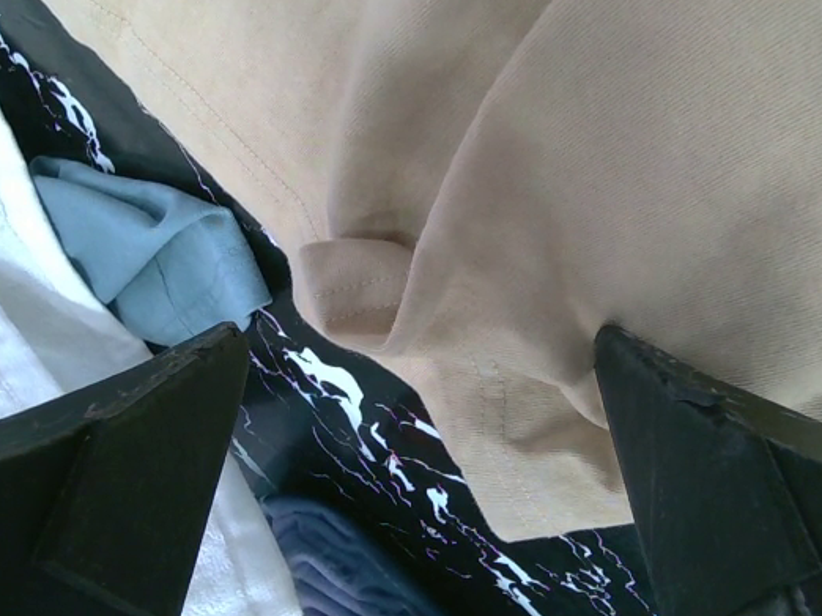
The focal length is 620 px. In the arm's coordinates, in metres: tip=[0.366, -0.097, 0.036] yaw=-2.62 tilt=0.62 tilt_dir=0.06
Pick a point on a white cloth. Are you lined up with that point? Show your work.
White cloth: at (19, 334)
Going straight down, the gripper lands at: (425, 335)
Offset right in the image ≈ -0.179 m
Offset up in the image ≈ -0.066 m
Image right, in the arm's axes = (cos(yaw), sin(yaw)) = (cos(-2.62), sin(-2.62)) = (-0.867, -0.498)
Image up, in the arm's axes = (-sin(yaw), cos(yaw)) = (0.498, -0.867)
Move = offset right × image right + offset up × image up = -0.179 × (-0.867, -0.498) + (-0.066) × (0.498, -0.867) = (0.122, 0.146) m
Target = tip + move = (0.366, -0.097) + (0.122, 0.146) = (0.488, 0.049) m
Distance to move = √(0.122² + 0.146²) = 0.190 m
Lined up (within 0.02 m)? 0.190 ≥ 0.02, so no
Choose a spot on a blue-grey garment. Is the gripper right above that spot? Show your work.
Blue-grey garment: at (166, 256)
Going straight down, the gripper lands at: (425, 335)
Offset right in the image ≈ -0.138 m
Offset up in the image ≈ -0.039 m (measured in the arm's xy plane; from this camera angle, the point appears above the landing spot)
Image right, in the arm's axes = (cos(yaw), sin(yaw)) = (cos(-2.62), sin(-2.62)) = (-0.867, -0.498)
Image up, in the arm's axes = (-sin(yaw), cos(yaw)) = (0.498, -0.867)
Move = offset right × image right + offset up × image up = -0.138 × (-0.867, -0.498) + (-0.039) × (0.498, -0.867) = (0.100, 0.103) m
Target = tip + move = (0.366, -0.097) + (0.100, 0.103) = (0.466, 0.006) m
Distance to move = √(0.100² + 0.103²) = 0.144 m
Lined up (within 0.02 m)? 0.144 ≥ 0.02, so no
